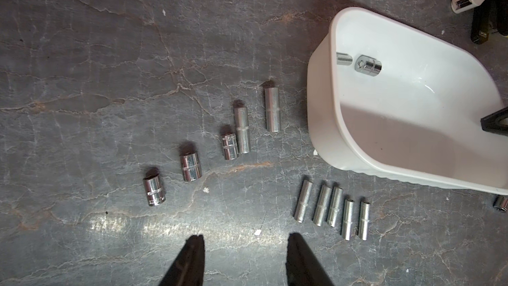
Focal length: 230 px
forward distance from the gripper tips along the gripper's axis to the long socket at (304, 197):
14 cm.
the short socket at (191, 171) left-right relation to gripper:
Left.
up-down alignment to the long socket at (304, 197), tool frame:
12 cm down.
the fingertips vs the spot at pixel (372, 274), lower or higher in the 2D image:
Higher.
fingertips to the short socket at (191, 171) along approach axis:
12 cm.
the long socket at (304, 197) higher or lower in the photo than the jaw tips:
Higher.
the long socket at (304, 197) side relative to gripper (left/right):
Right.
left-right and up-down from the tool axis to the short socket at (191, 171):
5 cm to the left / 6 cm down.
